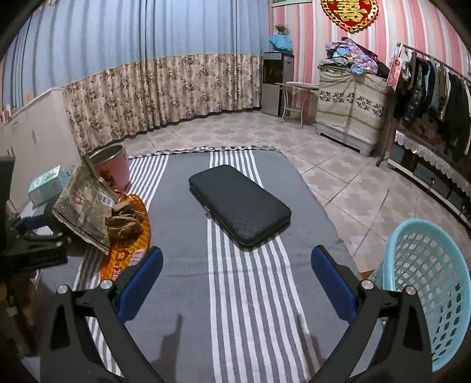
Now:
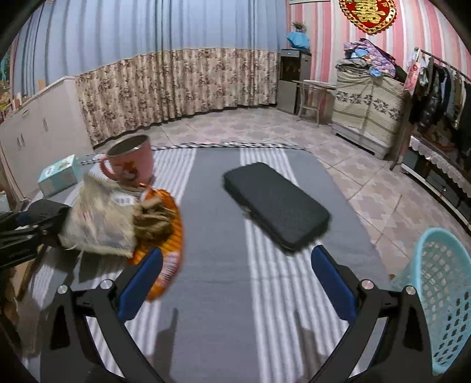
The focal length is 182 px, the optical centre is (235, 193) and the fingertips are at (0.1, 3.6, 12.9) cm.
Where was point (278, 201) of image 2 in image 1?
[238, 200]
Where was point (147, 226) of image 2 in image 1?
[117, 227]
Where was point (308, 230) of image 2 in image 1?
[265, 227]
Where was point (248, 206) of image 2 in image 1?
[209, 206]
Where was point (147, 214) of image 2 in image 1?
[116, 215]
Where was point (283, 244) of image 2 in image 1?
[239, 240]
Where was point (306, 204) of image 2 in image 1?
[266, 202]
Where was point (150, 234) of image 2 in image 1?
[120, 233]
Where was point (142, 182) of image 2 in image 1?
[117, 189]
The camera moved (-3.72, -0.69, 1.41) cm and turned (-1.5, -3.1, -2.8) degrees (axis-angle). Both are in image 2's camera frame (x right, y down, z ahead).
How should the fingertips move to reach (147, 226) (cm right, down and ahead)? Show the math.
Match in image 1: (117, 227)
Lens distortion: too large to triangulate
Estimated depth ≈ 17.4 cm
Right of the camera ≈ -9.4 cm
Down from the camera ≈ 3.5 cm
From the fingertips = (right, down, depth) − fingertips = (-9.4, 3.5, 17.4) − (0.1, 3.6, 12.9) = (-9.5, -0.1, 4.5) cm
Would the fingertips close on that exact spot? no
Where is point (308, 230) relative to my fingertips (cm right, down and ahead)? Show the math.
Match in image 1: (265, 227)
Lens distortion: too large to triangulate
Estimated depth ≈ 18.6 cm
Right of the camera ≈ 8.0 cm
Down from the camera ≈ 4.1 cm
From the fingertips = (right, down, depth) − fingertips = (8.0, 4.1, 18.6) − (0.1, 3.6, 12.9) = (7.9, 0.5, 5.7) cm
Would the fingertips close on that exact spot? no
